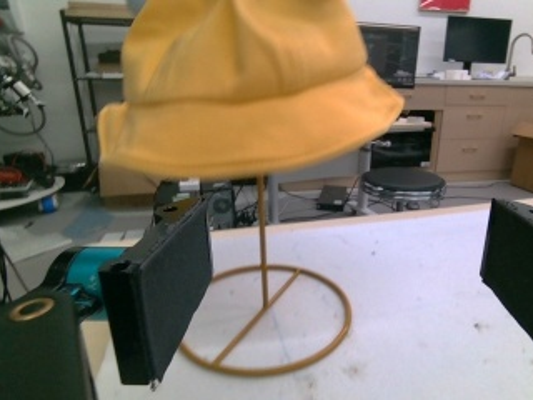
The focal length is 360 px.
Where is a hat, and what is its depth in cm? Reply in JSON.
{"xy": [250, 85], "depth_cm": 20.3}
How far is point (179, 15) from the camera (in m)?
0.233
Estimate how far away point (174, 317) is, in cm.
7.6
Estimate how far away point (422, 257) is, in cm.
43.5
